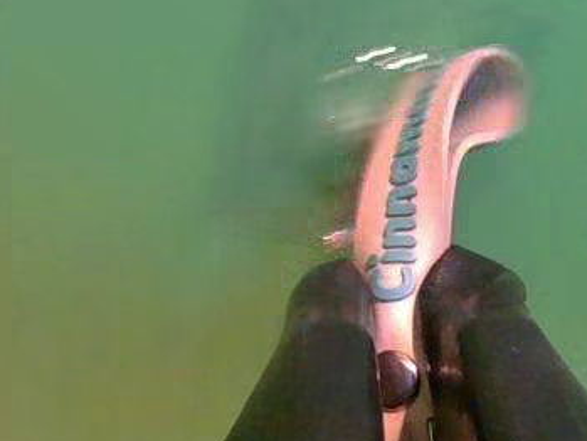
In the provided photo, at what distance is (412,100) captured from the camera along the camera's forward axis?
0.318ft

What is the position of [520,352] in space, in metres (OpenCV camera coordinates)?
(0.024, 0.014, 0.069)

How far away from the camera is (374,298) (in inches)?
3.45

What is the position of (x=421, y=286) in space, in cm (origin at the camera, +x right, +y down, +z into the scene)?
(1.6, 0.9, 8.7)

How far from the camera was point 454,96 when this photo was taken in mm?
98

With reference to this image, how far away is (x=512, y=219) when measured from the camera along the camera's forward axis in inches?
4.70

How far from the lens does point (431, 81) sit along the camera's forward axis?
9.8cm

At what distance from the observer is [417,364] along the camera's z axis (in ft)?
0.276

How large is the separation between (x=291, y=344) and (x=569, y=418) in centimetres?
3.0

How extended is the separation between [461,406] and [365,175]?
0.128 ft

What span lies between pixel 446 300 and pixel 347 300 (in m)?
0.012

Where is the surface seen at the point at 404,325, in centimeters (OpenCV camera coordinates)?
(1.4, 1.3, 8.6)

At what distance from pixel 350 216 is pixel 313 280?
0.91 inches

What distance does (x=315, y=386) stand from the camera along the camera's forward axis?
0.067 metres

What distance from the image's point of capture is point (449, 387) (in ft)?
0.240

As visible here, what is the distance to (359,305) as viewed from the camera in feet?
0.271

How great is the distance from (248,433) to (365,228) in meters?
0.037
